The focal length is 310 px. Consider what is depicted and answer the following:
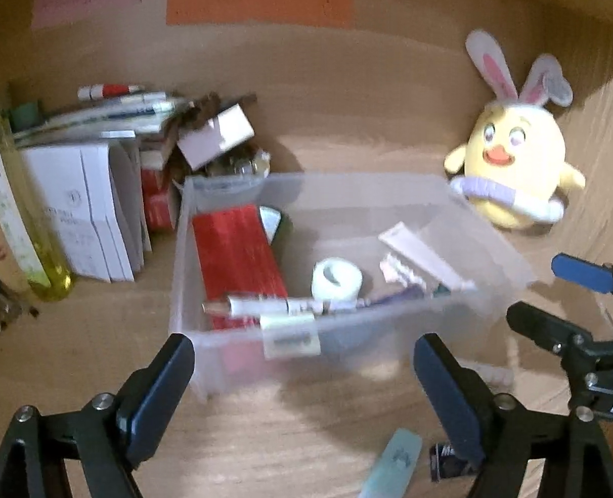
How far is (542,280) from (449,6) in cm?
37.3

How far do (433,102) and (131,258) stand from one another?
0.42 metres

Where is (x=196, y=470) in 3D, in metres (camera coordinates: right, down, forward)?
(-0.067, 0.135, 0.144)

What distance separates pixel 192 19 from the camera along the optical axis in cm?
25.2

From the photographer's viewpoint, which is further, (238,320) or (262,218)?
(262,218)

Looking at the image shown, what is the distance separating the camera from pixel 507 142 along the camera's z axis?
1.033ft

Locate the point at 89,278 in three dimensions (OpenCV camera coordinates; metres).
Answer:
(-0.212, 0.028, 0.250)

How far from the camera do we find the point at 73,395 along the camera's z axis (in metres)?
0.16

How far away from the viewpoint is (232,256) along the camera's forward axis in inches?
8.76

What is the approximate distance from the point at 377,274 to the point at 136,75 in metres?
0.34

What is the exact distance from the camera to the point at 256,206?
0.28 m

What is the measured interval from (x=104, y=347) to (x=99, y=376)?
27mm

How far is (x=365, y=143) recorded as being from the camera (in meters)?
0.40

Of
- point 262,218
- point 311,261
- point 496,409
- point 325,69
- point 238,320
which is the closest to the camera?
point 496,409

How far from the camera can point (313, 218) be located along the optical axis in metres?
0.30

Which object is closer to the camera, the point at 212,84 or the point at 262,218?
the point at 262,218

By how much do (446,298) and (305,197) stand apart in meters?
0.16

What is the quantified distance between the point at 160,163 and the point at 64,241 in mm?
117

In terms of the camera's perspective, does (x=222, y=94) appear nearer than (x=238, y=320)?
No

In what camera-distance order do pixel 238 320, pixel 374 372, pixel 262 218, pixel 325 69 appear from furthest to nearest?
pixel 325 69 → pixel 262 218 → pixel 374 372 → pixel 238 320

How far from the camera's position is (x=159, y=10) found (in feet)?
0.77

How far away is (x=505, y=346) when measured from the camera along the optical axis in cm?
23.2

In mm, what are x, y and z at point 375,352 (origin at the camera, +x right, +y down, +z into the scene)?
(47, 70, 200)
